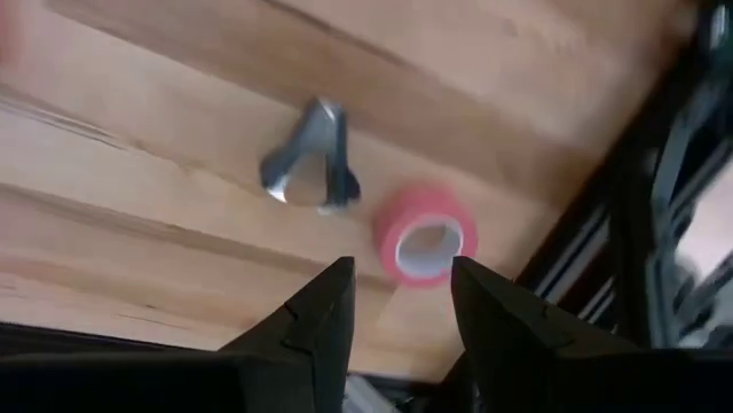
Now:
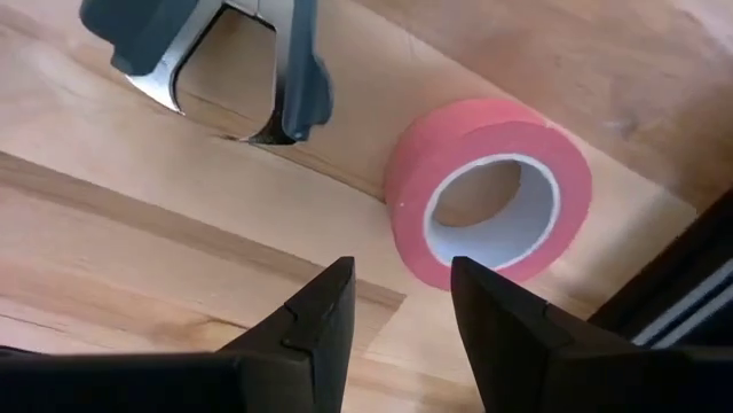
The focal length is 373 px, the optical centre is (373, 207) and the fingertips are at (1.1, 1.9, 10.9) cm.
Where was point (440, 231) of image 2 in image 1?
[403, 256]
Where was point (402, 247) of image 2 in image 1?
[384, 264]
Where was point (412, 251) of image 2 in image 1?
[389, 267]
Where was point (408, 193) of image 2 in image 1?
[388, 235]
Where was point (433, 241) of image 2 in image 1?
[400, 262]
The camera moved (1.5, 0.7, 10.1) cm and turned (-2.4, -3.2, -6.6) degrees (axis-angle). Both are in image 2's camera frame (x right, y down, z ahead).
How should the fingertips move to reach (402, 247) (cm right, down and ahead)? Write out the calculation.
Match in image 1: (384, 264)
Lens distortion: too large to triangulate
Depth by eye ≈ 11.2 cm
Right of the camera = (x − centre x) × depth / focal length = (402 − 373) × 11.2 / 373 = 0.9 cm
Down from the camera = (y − centre y) × depth / focal length = (247 − 207) × 11.2 / 373 = 1.2 cm
Offset = (right, down, depth) − fingertips = (0.9, 1.2, 11.2) − (1.1, 1.9, 10.9) = (-0.2, -0.7, 0.3) cm
Would closing now pinch that exact spot? maybe
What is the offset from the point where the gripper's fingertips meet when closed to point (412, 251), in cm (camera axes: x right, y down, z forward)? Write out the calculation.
Match in image 1: (389, 267)
Lens distortion: small
With the camera's turn undone = (389, 267) rotated by (2.4, 3.2, 6.6) degrees = (404, 254)
Disparity in x = 404 − 412 = -8 px, too small to triangulate
Depth by eye ≈ 11.3 cm
Right of the camera = (x − centre x) × depth / focal length = (412 − 373) × 11.3 / 373 = 1.2 cm
Down from the camera = (y − centre y) × depth / focal length = (251 − 207) × 11.3 / 373 = 1.3 cm
Offset = (right, down, depth) − fingertips = (1.2, 1.3, 11.3) − (1.1, 1.9, 10.9) = (0.1, -0.6, 0.4) cm
Would closing now pinch that exact spot? maybe
